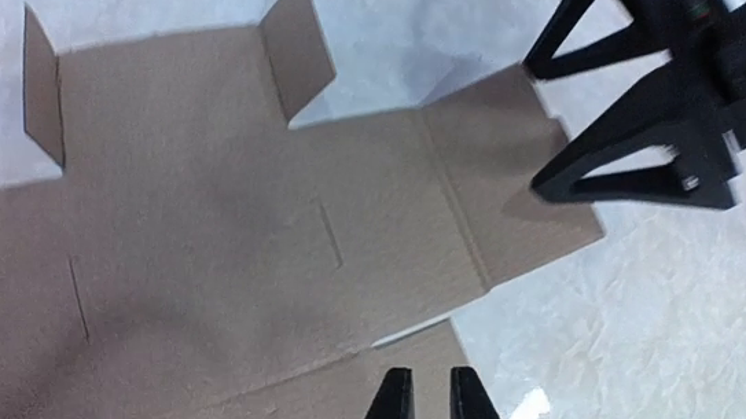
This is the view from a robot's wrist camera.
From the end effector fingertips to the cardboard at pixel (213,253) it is 12.1 cm.
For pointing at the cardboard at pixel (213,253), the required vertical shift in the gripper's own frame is down.
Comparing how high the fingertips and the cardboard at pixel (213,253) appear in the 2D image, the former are lower.
